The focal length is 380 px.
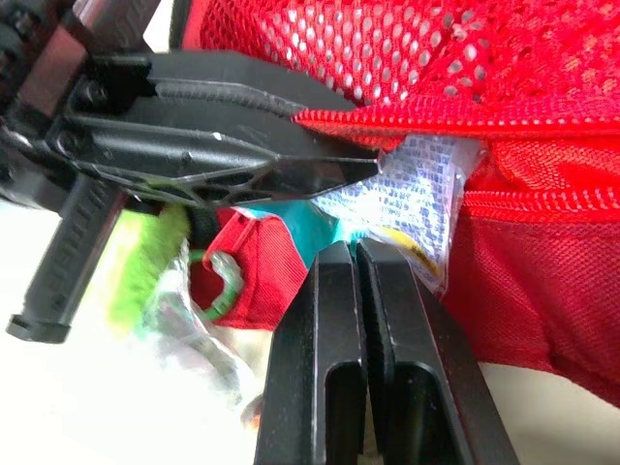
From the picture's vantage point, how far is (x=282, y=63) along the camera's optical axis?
0.350 feet

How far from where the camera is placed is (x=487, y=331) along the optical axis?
0.10 metres

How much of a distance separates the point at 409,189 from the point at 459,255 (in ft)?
0.07

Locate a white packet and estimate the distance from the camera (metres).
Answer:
(407, 194), 0.093 metres

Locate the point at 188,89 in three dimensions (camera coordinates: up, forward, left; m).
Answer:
(0.031, 0.081, 0.027)

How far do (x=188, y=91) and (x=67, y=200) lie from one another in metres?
0.04

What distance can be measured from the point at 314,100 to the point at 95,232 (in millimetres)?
70

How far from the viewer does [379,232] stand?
9.9cm

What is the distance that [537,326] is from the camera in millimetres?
93

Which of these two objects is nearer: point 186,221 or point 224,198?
point 224,198

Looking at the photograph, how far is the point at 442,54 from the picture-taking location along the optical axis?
8.6cm

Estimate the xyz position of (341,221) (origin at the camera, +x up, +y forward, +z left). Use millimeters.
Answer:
(3, 108, -8)

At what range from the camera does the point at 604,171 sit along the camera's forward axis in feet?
0.23

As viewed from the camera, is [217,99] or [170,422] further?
[170,422]

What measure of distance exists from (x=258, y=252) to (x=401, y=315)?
3.50 inches

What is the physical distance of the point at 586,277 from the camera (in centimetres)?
7.8

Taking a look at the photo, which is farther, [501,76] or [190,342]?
[190,342]

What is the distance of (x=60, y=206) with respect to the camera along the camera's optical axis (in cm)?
9.5
